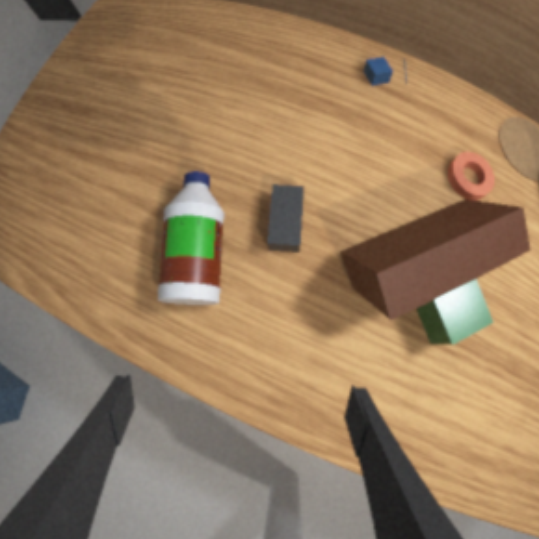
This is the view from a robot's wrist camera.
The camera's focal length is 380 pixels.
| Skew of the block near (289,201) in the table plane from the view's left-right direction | 85° |
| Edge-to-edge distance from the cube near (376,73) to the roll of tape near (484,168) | 139 mm |
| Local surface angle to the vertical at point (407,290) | 64° |
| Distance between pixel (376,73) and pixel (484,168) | 182 mm |
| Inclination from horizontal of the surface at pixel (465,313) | 0° |
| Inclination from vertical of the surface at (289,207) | 90° |
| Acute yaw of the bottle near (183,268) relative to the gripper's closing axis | 89° |
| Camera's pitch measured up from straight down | 11° |
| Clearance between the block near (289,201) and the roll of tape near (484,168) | 190 mm |
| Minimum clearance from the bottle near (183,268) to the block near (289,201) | 48 mm |
